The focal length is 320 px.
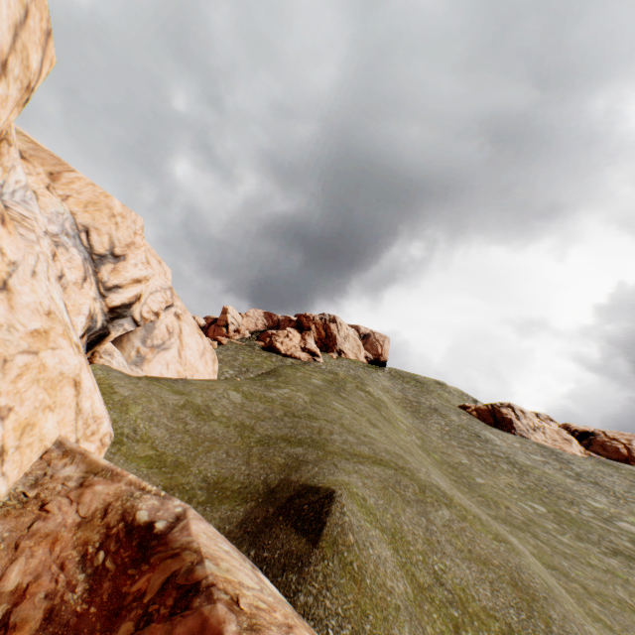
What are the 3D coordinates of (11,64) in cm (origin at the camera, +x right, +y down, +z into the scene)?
(-388, -320, 402)

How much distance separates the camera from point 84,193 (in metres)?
12.5

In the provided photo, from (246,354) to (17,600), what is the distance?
54.3 meters

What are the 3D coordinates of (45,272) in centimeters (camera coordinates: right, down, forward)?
(-615, -102, 717)

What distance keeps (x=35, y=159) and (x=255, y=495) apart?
1431 cm

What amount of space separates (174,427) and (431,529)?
8510 mm

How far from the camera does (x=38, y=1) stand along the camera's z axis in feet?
13.4

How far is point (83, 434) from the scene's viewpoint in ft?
24.6

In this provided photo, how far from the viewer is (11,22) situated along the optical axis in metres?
3.73

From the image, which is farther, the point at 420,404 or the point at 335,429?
the point at 420,404

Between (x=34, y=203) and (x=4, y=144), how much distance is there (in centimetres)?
198

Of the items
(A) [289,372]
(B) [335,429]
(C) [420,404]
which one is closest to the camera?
(B) [335,429]

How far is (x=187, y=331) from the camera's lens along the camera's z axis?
20984mm

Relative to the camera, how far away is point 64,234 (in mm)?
10883

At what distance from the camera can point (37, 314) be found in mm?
6180

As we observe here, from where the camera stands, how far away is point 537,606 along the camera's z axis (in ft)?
21.6

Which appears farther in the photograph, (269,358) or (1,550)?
(269,358)

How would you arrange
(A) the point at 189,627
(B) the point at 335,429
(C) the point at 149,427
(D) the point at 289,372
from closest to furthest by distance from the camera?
1. (A) the point at 189,627
2. (C) the point at 149,427
3. (B) the point at 335,429
4. (D) the point at 289,372

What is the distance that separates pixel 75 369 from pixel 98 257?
6.95 metres

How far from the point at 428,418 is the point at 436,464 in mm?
18803

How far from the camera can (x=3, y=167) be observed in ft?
22.8

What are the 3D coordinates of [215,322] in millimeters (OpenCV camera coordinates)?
(-23663, 1270, 73875)

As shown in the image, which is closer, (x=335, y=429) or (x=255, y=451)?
(x=255, y=451)
